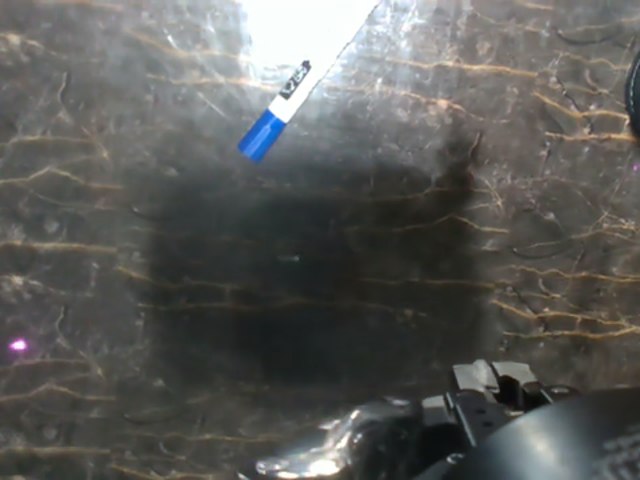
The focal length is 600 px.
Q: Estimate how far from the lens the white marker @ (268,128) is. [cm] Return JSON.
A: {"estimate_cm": 37.1}
